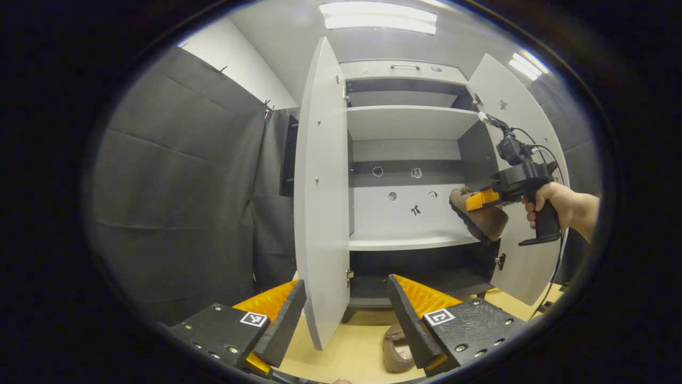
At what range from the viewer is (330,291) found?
0.244 meters

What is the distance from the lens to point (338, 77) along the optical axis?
38.5 cm

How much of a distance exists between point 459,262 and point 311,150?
755mm

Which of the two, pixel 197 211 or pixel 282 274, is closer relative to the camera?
pixel 197 211

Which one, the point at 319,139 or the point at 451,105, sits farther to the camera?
the point at 451,105

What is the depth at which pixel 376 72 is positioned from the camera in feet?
1.540

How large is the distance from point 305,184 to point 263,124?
1260 millimetres

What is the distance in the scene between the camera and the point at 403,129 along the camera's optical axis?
612 millimetres

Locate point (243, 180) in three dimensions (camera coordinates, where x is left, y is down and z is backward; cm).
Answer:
(62.7, -10.4, -96.2)

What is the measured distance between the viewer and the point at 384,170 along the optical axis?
0.724 m

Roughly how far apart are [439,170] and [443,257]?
43.2 centimetres

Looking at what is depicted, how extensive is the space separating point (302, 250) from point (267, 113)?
138.7 centimetres

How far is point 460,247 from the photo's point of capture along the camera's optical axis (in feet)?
1.865

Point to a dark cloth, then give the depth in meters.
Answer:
(269, 213), 1.053 meters

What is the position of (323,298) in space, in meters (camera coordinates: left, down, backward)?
(0.026, 0.178, -0.213)

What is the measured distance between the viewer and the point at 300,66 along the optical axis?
5.194 feet

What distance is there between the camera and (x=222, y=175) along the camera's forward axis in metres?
0.839
